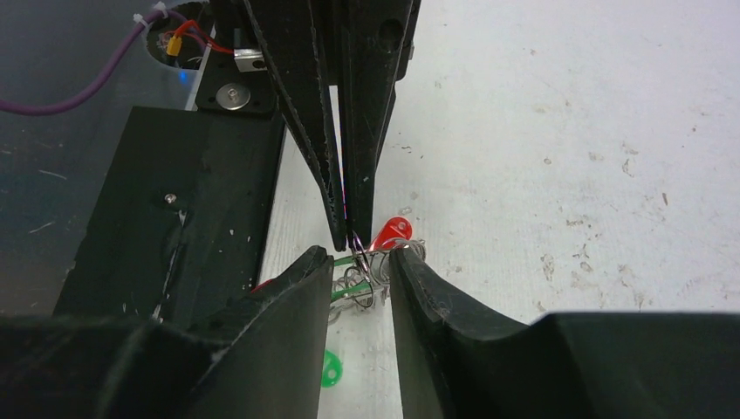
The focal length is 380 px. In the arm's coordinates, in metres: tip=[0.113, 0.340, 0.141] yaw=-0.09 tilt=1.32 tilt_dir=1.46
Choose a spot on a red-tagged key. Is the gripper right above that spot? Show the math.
Red-tagged key: at (396, 229)
Where the gripper would land: (359, 255)
Offset right in the image ~ 0.036 m
Offset up in the image ~ 0.067 m
Image right, in the arm's axes = (cos(yaw), sin(yaw)) = (cos(-0.09), sin(-0.09)) = (0.996, -0.090)
Image up, in the arm's axes = (-sin(yaw), cos(yaw)) = (0.090, 0.996)
Move = offset right * image right + offset up * image up = 0.036 * (0.996, -0.090) + 0.067 * (0.090, 0.996) = (0.042, 0.063) m
Target = tip + move = (0.113, 0.340) + (0.042, 0.063) = (0.155, 0.403) m
Length of the move = sqrt(0.042**2 + 0.063**2) = 0.076 m
Lined up (within 0.02 m)? 0.076 >= 0.02, so no
